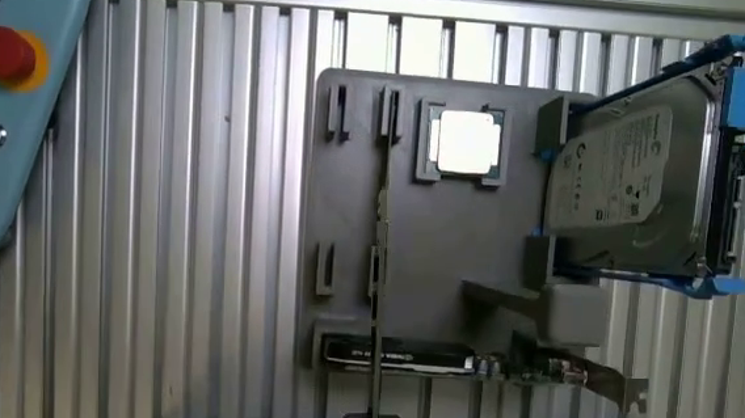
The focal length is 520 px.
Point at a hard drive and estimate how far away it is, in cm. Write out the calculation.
Location: (645, 194)
Edge pixels: (639, 272), (650, 87)
Size in pixels = sqrt((650 - 639)**2 + (272 - 87)**2) = 185 px
Real size ~ 9.9 cm
Depth = focal length * real size / size in pixels = 520 * 9.9 / 185 = 27.8 cm
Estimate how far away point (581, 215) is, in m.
0.328
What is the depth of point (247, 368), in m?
0.381
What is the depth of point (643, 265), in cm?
26.9
